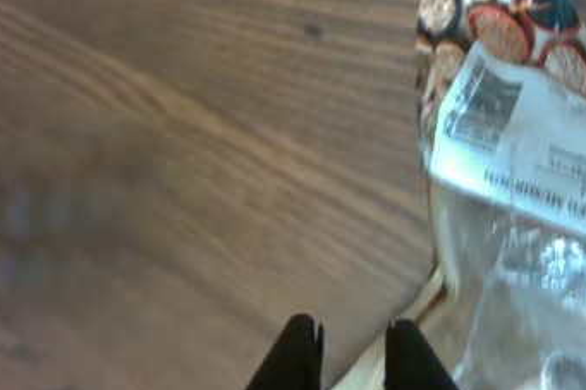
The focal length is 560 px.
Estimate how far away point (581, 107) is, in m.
0.14
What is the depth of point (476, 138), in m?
0.14
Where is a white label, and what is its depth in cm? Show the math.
Position in the image: (535, 152)
Edge pixels: (513, 207), (565, 89)
Span in pixels = √((565 − 513)² + (207 − 89)²) = 129 px
Real span ≈ 3.3 cm
Distance = focal length × real span ÷ span in pixels = 560 × 3.3 ÷ 129 = 14.3 cm
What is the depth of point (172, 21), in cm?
23.9
